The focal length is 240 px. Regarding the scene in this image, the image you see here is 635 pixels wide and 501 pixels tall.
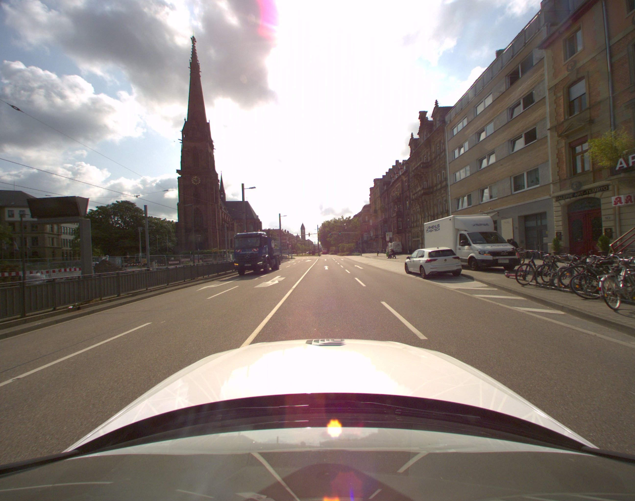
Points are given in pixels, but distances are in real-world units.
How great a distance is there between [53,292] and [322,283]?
8866 mm

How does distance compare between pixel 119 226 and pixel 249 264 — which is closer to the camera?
pixel 119 226

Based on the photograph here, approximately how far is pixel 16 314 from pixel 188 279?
25.2 feet

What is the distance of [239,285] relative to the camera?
12.1 meters

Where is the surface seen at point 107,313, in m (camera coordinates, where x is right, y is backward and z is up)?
(-6.76, -7.50, -2.01)

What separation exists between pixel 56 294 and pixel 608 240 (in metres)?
24.5

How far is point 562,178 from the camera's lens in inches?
636

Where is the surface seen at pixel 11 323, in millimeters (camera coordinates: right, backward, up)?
(-7738, -5928, -1837)

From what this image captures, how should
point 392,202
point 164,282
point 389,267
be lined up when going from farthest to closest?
point 392,202, point 389,267, point 164,282

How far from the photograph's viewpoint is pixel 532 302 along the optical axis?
6111mm

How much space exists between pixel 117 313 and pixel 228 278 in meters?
9.42

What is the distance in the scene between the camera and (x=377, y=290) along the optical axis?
8906 millimetres

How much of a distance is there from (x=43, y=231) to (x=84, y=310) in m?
106

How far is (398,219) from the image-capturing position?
4919cm

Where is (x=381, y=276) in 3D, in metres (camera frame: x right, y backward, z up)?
(3.34, -13.36, -1.51)

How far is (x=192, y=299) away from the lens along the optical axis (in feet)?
29.8

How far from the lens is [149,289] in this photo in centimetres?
1094

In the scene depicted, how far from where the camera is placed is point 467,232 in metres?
14.0

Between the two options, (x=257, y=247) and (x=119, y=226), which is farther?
(x=257, y=247)

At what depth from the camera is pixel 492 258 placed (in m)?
12.3

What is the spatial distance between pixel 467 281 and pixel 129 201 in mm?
92560

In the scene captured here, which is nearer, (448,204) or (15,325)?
(15,325)

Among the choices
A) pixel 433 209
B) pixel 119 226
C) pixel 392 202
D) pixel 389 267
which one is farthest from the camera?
pixel 392 202
